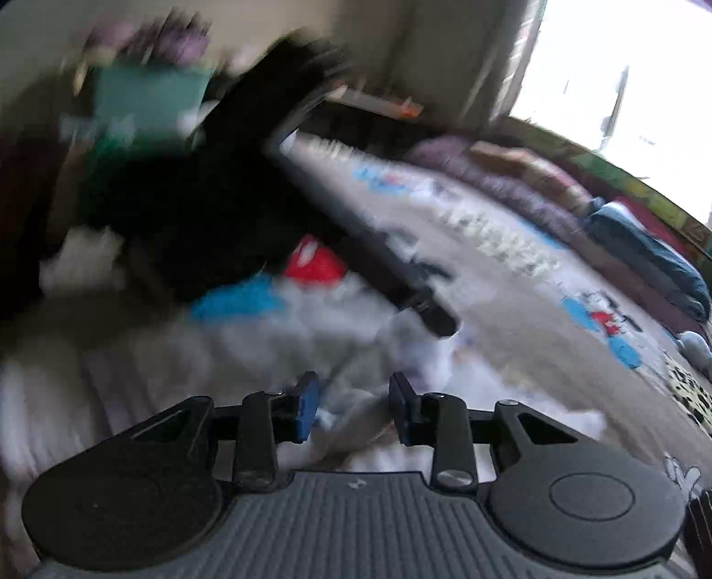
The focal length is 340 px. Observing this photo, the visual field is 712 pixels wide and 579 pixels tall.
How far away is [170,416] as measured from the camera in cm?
7.1

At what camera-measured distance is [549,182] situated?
1.05m

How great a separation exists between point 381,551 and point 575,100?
186.3 centimetres

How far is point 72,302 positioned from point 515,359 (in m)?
0.38

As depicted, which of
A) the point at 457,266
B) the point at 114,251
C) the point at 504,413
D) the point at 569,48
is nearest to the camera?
the point at 504,413

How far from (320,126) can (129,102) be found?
4.039 ft

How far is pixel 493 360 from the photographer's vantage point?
0.908 ft

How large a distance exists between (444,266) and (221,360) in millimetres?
314

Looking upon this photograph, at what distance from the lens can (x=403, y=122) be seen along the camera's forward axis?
1804mm

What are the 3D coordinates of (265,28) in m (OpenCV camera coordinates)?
(-0.476, -1.392, 1.365)

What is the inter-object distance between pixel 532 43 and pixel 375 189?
4.832 ft

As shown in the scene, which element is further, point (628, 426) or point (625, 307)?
point (625, 307)

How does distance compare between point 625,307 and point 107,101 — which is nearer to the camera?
point 625,307

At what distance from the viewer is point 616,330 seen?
441mm

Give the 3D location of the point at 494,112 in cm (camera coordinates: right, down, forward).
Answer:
(68.6, -88.4, 142.8)

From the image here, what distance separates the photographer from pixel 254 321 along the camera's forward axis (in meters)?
0.23

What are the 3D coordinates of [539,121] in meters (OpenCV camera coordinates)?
(0.912, -0.850, 1.369)

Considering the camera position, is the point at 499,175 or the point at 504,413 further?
the point at 499,175

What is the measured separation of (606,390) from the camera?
0.28m

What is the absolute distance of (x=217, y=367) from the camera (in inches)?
7.47

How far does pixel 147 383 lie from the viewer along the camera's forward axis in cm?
16.3

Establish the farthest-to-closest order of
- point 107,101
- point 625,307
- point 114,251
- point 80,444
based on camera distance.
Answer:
1. point 107,101
2. point 625,307
3. point 114,251
4. point 80,444

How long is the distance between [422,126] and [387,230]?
1474 mm
